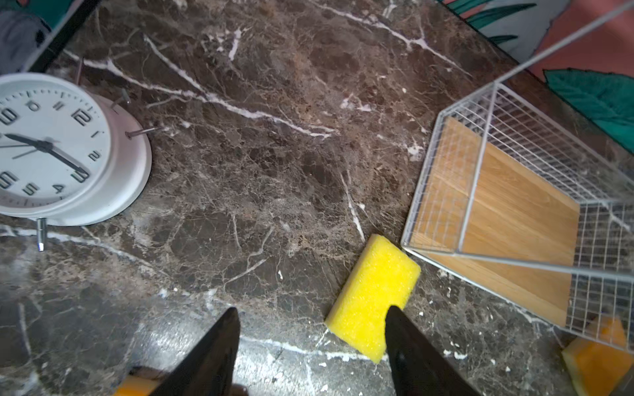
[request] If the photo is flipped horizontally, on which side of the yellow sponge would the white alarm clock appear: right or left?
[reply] right
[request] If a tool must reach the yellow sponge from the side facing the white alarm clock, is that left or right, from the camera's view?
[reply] left
